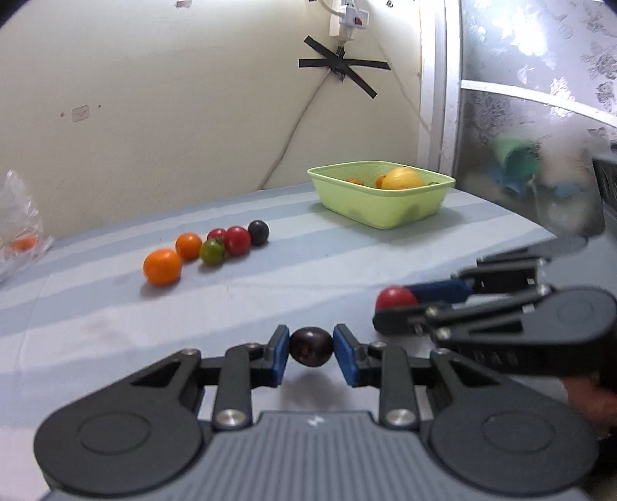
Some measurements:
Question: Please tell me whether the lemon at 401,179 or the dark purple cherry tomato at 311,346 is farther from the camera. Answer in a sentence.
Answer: The lemon is more distant.

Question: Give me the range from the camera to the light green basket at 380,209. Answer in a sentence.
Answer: I'd say 0.318 meters.

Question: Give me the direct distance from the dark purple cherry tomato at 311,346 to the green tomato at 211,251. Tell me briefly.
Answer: 0.169 meters or so.

